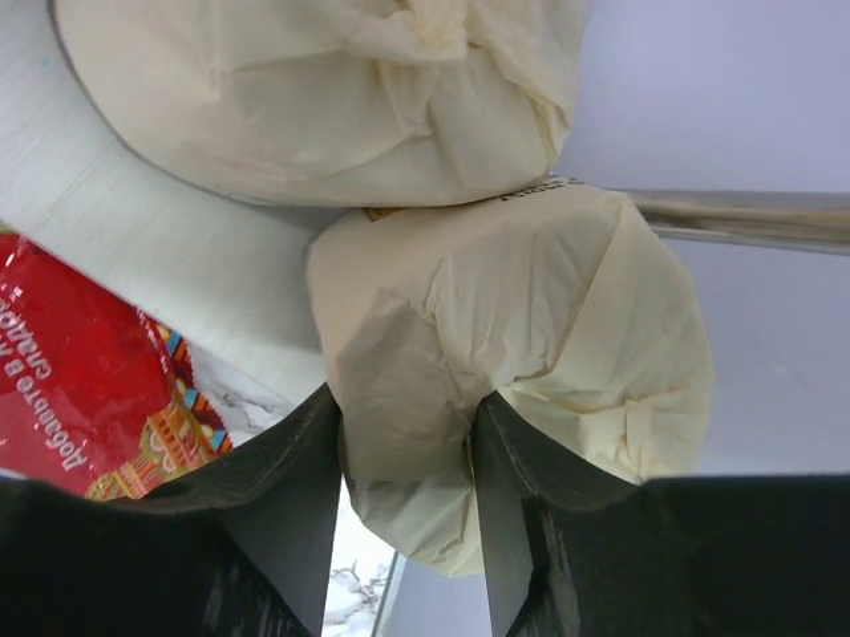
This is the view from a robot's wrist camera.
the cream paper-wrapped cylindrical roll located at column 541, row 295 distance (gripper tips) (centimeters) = 5
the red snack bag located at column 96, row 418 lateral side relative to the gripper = left
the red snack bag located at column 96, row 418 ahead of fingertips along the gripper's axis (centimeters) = 2
